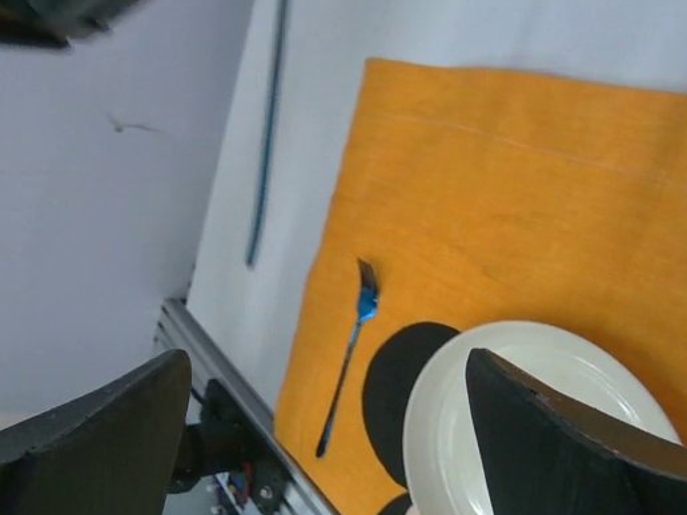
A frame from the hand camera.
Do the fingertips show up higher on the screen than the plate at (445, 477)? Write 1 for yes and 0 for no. 1
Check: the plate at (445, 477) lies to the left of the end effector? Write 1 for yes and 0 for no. 0
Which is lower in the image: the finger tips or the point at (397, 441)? the point at (397, 441)
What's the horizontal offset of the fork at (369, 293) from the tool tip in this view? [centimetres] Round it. right by 3
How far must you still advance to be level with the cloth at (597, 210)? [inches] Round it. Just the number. 6
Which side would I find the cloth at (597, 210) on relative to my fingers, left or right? right
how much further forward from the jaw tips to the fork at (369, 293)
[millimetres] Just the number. 218
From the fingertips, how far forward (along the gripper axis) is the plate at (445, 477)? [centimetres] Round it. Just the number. 6
